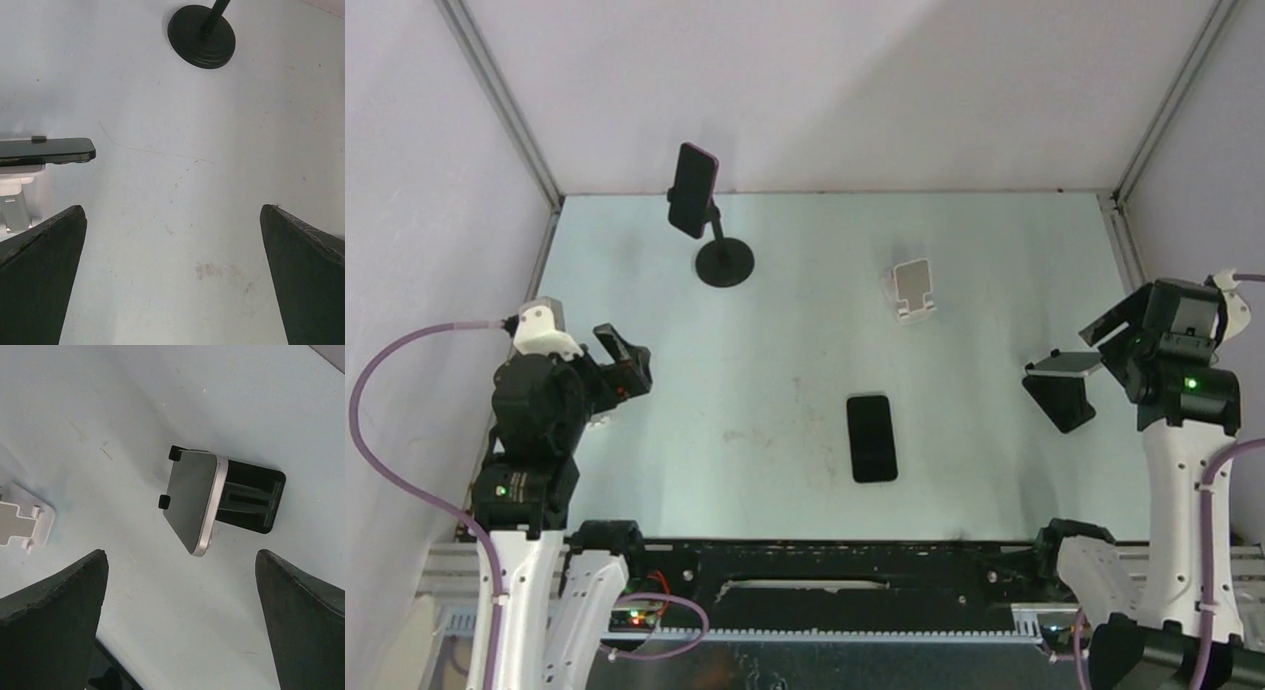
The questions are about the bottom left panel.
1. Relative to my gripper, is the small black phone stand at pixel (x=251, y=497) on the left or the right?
Right.
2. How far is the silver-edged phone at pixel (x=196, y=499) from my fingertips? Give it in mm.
87 mm.
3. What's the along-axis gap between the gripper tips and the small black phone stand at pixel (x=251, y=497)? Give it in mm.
126 mm.
